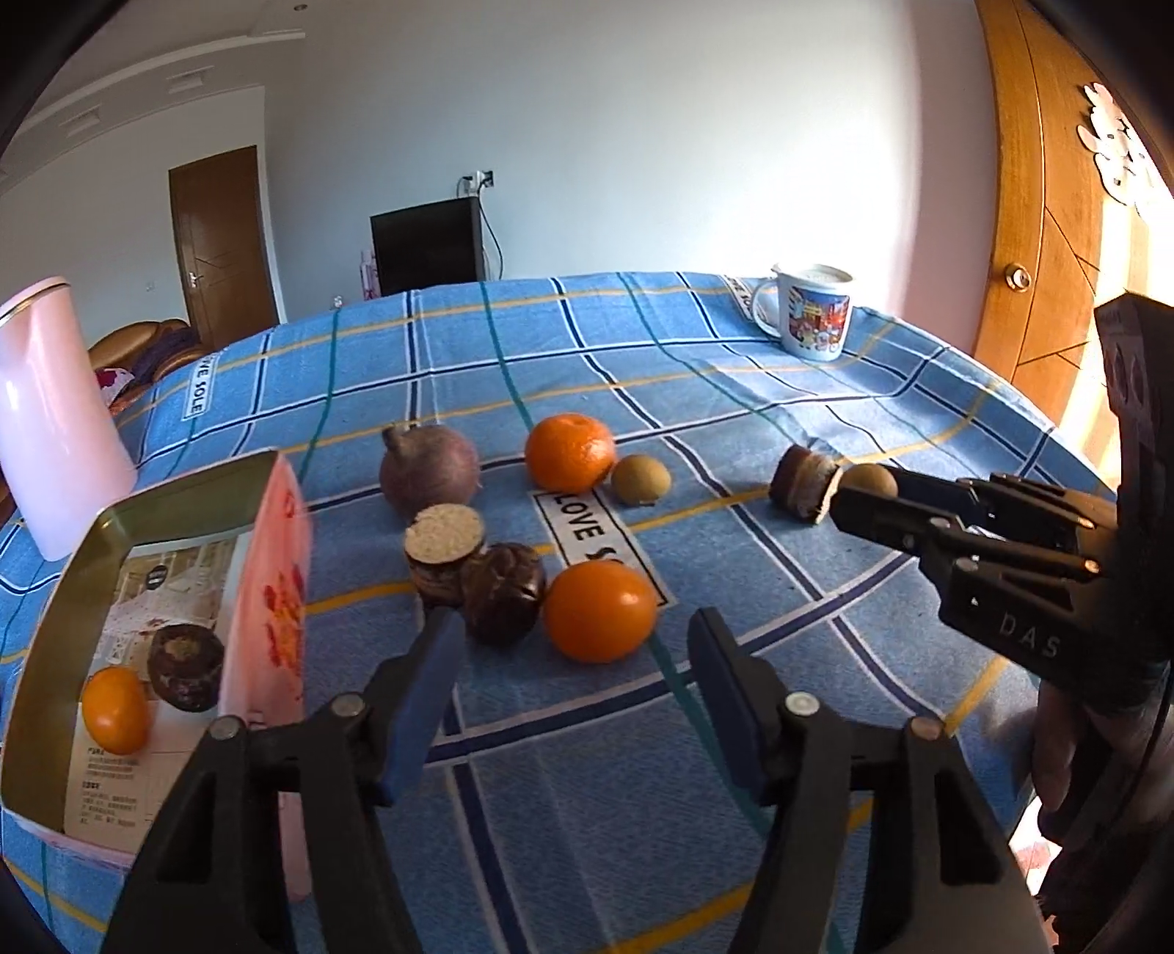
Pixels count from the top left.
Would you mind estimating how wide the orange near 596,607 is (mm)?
approximately 38 millimetres

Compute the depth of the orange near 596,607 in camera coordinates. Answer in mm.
approximately 140 millimetres

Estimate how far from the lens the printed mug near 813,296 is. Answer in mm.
approximately 378 millimetres

